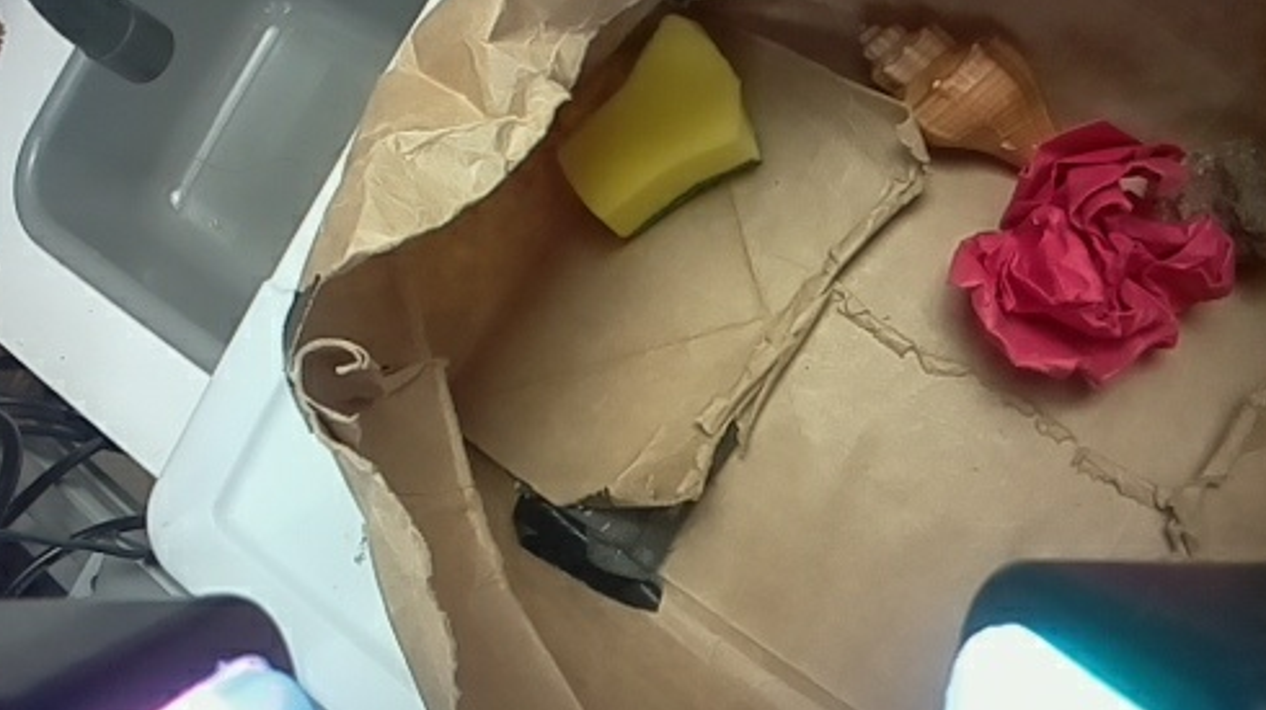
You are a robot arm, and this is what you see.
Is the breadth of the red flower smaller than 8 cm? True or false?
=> True.
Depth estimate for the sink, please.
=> 42.6 cm.
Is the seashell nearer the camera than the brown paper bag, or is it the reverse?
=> The brown paper bag.
